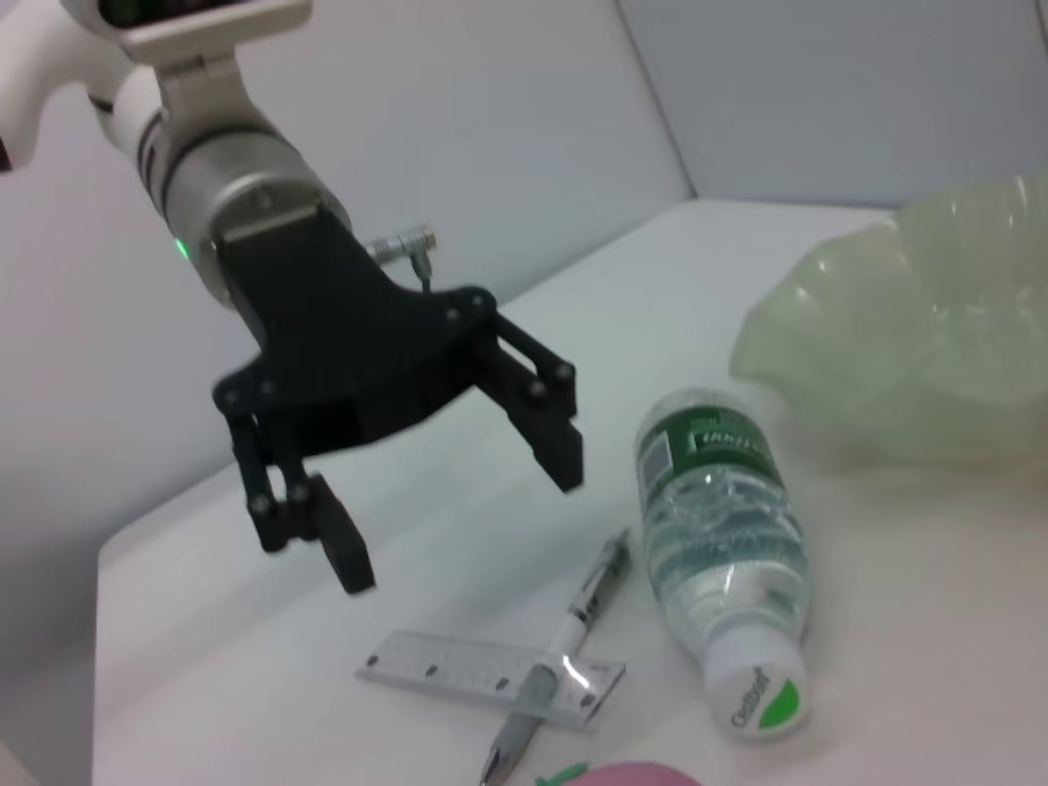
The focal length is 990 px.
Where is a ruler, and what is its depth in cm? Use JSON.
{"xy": [478, 672], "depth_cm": 42.5}
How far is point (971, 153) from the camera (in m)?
0.604
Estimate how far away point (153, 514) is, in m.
0.799
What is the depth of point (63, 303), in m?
0.763
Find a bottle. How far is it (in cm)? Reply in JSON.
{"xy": [726, 557], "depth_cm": 35.1}
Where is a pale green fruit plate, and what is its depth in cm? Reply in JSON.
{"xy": [904, 334], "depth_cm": 50.8}
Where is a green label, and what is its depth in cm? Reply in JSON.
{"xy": [696, 438], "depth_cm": 40.8}
